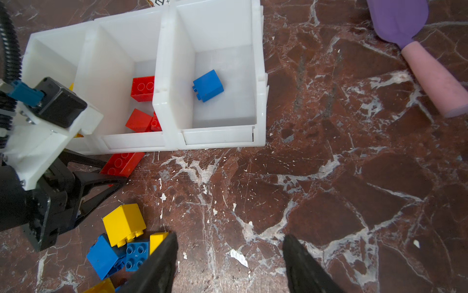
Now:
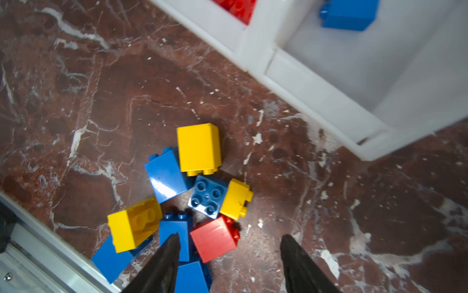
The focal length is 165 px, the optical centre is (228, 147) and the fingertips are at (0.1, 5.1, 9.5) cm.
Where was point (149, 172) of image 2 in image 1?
[90, 260]
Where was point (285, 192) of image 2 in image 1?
[191, 223]
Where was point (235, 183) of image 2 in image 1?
[153, 235]
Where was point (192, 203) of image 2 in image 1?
[127, 266]
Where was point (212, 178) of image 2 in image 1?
[136, 240]
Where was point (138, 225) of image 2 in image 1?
out of view
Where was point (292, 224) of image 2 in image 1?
[204, 243]
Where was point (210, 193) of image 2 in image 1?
[137, 252]
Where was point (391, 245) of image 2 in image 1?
[266, 221]
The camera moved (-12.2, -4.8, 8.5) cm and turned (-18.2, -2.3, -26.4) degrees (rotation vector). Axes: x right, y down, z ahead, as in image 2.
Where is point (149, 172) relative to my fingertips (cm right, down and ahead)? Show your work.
In image 1: (90, 260)
Lens distortion: small
With the camera's turn undone = (90, 260) rotated by (18.2, 2.3, 26.4) degrees = (92, 135)
Disparity in x = 92 - 149 = -57 px
Pixels from centre = 92 - 228 = -136 px
Depth = (focal length * move right - pixels from centre * move ahead) / disparity = (165 * (-12.2) - (-136) * 8.5) / (-57) = (-2013 - (-1156)) / (-57) = -857 / (-57) = 15.0 cm
Right of the camera ~ -7.2 cm
Down from the camera ~ 2.1 cm
Offset = (right, down, depth) - fingertips = (-7.2, 2.1, 15.0) - (0.1, 5.1, 9.5) = (-7.3, -3.0, 5.5) cm
Is that point where the fingertips would close? no
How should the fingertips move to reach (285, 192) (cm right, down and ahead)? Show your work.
In image 1: (191, 223)
Lens distortion: small
With the camera's turn undone = (191, 223) rotated by (18.2, 2.3, 26.4) degrees = (184, 147)
Disparity in x = 184 - 285 = -101 px
Pixels from centre = 184 - 228 = -44 px
Depth = (focal length * move right - pixels from centre * move ahead) / disparity = (165 * (-12.2) - (-44) * 8.5) / (-101) = (-2013 - (-374)) / (-101) = -1639 / (-101) = 16.2 cm
Right of the camera ~ 5.5 cm
Down from the camera ~ 4.1 cm
Offset = (right, down, depth) - fingertips = (5.5, 4.1, 16.2) - (0.1, 5.1, 9.5) = (5.4, -1.0, 6.7) cm
Is that point where the fingertips would close? no
